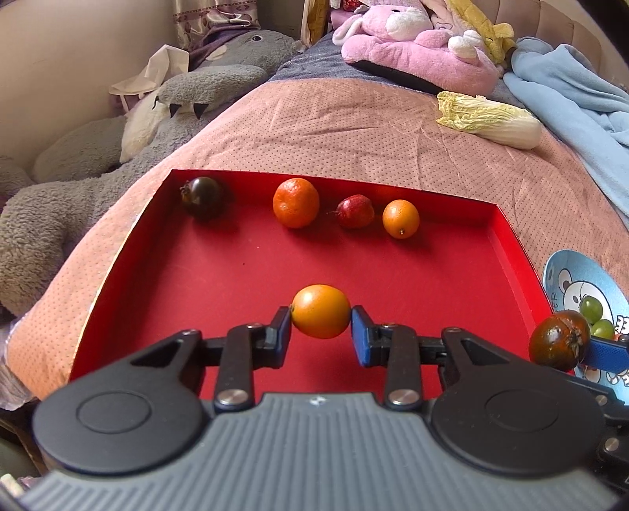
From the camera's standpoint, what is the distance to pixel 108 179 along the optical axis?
60.0 centimetres

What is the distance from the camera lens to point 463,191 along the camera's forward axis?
1.068ft

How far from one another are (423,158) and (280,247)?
24.1 cm

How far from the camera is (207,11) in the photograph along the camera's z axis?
101.4 centimetres

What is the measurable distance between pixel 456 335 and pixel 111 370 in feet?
0.363

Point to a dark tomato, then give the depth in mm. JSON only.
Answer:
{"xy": [203, 197], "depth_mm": 227}

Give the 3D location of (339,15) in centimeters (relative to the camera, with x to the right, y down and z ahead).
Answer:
(8.5, -94.2, 94.5)

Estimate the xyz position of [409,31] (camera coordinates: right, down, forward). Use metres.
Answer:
(0.202, -0.469, 0.502)

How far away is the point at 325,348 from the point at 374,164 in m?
0.236

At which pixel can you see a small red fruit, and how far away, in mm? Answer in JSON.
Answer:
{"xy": [355, 211], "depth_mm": 244}

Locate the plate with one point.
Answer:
[570, 271]

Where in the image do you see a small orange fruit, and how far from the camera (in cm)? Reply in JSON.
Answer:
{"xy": [401, 218], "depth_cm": 24.2}

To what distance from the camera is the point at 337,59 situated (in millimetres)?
641

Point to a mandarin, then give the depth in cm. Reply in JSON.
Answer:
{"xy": [296, 203], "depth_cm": 23.2}

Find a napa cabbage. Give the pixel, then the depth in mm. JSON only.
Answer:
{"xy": [490, 118], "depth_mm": 409}

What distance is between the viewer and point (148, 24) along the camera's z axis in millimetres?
870

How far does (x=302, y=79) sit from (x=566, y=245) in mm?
545

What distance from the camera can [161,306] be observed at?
0.185 m

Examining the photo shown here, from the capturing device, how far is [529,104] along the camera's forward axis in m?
0.658

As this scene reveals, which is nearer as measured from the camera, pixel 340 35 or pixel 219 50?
pixel 340 35

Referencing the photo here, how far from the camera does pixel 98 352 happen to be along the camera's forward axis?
5.36 inches

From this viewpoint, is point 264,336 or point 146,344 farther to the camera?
point 146,344

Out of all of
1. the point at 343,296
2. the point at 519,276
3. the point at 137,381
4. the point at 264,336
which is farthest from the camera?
the point at 519,276
